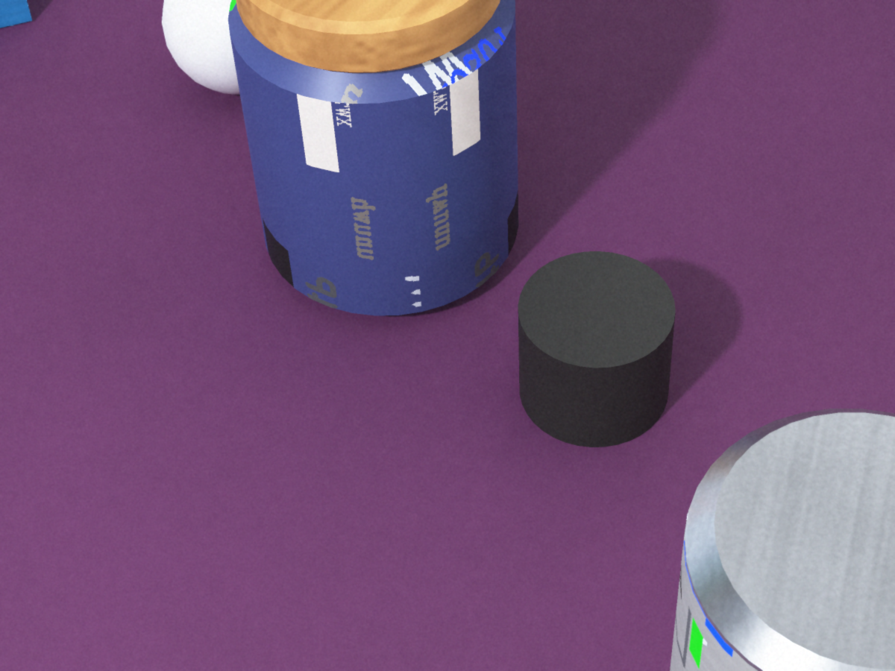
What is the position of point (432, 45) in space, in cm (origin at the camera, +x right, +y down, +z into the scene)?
(-0.3, -6.6, 40.0)

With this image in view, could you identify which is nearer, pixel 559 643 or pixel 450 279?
pixel 559 643

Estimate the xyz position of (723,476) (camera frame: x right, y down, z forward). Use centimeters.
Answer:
(4.1, 2.1, 26.4)

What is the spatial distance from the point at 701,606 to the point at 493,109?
197 millimetres

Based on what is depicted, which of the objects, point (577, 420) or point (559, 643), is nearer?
point (559, 643)

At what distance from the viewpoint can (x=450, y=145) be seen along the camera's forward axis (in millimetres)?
421

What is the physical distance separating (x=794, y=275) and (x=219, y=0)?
0.582 feet

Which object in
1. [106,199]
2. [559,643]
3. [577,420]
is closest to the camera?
[559,643]

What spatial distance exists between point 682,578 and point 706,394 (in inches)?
7.29

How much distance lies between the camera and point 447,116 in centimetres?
41.4

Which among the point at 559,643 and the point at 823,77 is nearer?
the point at 559,643

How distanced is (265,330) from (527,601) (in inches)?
4.28

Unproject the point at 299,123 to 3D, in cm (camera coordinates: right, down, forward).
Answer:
(-3.5, -5.0, 41.4)

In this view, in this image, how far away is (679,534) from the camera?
418 mm

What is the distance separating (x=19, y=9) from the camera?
1.803ft

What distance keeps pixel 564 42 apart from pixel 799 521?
30.4cm

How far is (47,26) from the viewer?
1.816ft

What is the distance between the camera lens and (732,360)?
45.2cm

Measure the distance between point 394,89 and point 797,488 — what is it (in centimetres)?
17.6

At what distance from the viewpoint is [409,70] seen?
404 millimetres

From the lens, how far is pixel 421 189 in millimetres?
427

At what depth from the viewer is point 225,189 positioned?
501 millimetres

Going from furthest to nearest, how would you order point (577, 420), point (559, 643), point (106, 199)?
point (106, 199), point (577, 420), point (559, 643)
